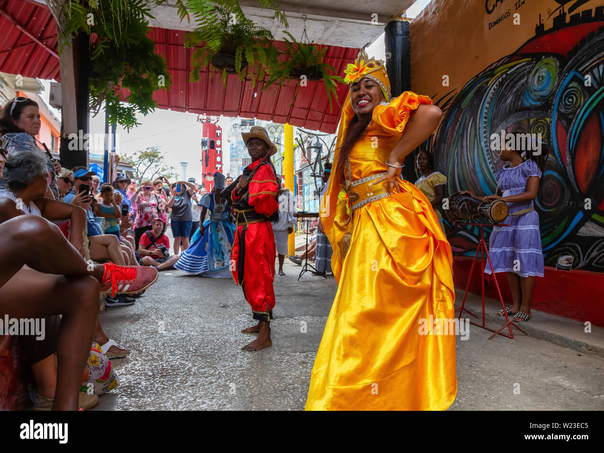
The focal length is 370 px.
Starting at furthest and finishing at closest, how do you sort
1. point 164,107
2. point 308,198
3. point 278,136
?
point 278,136
point 308,198
point 164,107

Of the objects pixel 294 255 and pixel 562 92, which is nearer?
pixel 562 92

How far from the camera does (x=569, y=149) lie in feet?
11.9

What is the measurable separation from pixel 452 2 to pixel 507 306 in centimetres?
426

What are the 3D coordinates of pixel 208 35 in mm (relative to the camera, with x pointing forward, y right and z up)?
(2946, -745, 1523)

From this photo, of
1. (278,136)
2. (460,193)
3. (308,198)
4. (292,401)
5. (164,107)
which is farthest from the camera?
(278,136)

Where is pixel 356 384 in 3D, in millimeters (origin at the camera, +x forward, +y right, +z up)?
(1671, 246, -716)

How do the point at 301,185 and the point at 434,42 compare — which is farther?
the point at 301,185

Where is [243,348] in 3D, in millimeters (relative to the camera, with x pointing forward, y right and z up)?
(3116, -492, -1031)

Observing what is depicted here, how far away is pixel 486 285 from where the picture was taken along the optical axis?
4.66 m

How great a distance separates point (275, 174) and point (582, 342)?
9.66 ft

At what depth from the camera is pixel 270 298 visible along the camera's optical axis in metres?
3.39

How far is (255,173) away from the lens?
349cm

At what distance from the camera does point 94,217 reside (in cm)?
471

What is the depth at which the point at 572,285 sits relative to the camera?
3.51m

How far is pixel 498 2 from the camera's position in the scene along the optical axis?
4458 mm

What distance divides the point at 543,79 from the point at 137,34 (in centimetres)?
400

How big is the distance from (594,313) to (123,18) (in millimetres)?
4599

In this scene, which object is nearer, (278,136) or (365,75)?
(365,75)

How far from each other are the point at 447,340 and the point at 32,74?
316 inches

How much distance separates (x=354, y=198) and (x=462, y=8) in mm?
4490

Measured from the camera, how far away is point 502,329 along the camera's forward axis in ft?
10.6

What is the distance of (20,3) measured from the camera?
5153 millimetres
